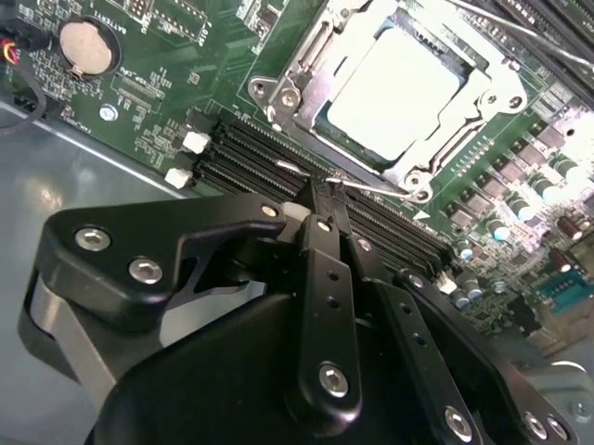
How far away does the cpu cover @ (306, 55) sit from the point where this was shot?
0.143 m
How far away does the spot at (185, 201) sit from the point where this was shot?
0.095 m
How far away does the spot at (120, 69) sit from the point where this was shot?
0.154 m
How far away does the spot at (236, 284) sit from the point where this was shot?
0.108 m
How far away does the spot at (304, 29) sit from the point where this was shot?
0.143 m
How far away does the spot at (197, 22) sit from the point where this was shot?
0.143 m
